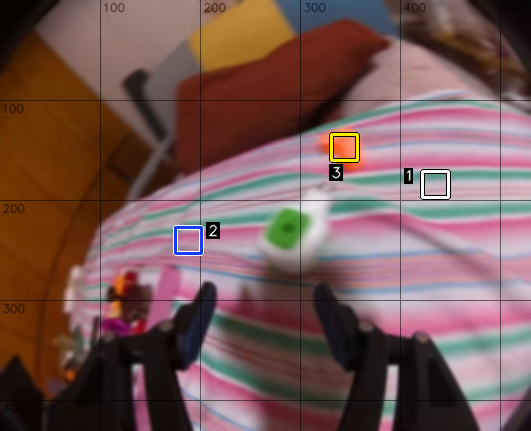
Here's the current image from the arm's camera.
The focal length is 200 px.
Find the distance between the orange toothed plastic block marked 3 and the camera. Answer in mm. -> approximately 204mm
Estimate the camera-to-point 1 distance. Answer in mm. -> approximately 148mm
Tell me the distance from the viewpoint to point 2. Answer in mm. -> approximately 282mm
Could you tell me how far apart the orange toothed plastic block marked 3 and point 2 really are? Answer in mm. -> approximately 241mm
